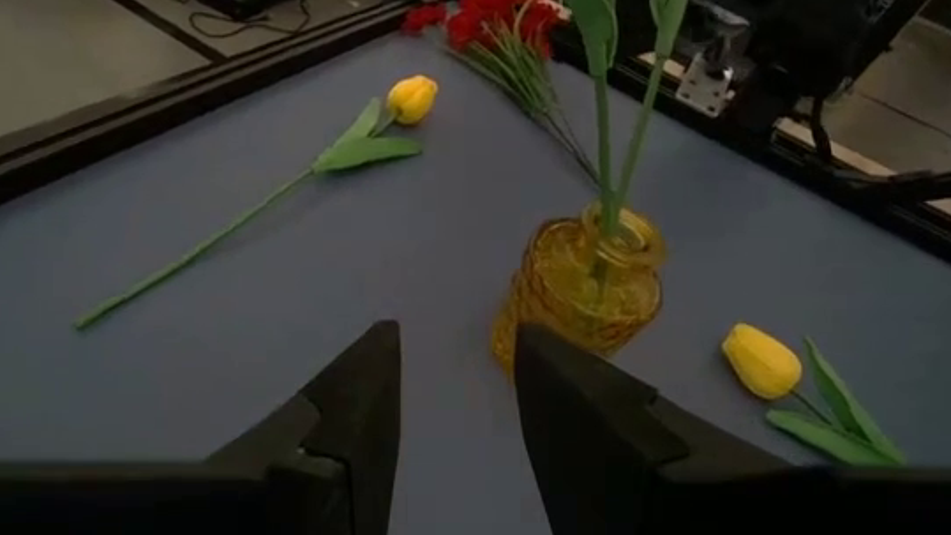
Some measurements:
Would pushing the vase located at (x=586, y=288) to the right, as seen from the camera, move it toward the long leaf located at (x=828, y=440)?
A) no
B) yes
B

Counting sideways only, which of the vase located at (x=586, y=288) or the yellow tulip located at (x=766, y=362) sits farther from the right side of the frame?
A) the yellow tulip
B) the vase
B

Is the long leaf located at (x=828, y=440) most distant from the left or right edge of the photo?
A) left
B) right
A

